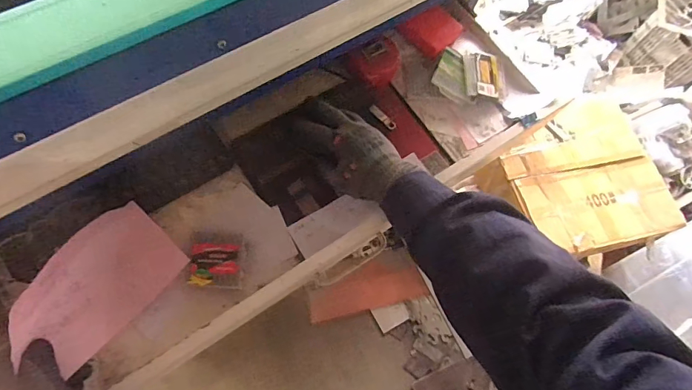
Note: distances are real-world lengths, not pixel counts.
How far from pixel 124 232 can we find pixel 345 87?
35.7 cm

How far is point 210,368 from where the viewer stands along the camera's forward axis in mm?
1348

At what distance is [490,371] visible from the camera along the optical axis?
378mm

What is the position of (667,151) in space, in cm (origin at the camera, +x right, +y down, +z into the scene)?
(125.2, -16.9, 169.3)

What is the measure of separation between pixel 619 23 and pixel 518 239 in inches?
91.48

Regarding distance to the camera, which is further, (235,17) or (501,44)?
(501,44)

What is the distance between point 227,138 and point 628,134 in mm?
1268

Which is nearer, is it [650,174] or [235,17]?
[235,17]

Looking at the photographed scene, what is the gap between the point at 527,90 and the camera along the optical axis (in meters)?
0.651

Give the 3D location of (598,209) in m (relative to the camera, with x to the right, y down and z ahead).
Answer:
(0.719, 0.042, 1.223)

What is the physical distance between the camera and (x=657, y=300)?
55.88 inches

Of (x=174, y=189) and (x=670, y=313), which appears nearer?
(x=174, y=189)

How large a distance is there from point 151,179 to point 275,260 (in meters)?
0.188

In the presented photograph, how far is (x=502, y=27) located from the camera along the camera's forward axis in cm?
215.2

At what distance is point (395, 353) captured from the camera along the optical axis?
1465 mm

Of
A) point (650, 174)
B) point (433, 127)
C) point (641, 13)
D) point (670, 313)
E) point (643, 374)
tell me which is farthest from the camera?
point (641, 13)

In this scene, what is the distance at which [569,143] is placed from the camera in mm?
1278

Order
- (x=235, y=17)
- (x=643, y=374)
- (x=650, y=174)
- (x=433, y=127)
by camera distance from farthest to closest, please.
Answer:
(x=650, y=174) > (x=433, y=127) > (x=235, y=17) > (x=643, y=374)

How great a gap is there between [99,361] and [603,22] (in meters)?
2.515

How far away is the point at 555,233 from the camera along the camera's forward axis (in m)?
1.183

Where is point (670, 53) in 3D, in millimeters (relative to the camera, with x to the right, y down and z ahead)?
(1474, -648, 1978)

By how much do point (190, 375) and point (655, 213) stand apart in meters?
1.493

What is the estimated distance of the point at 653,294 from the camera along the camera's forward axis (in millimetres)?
1408
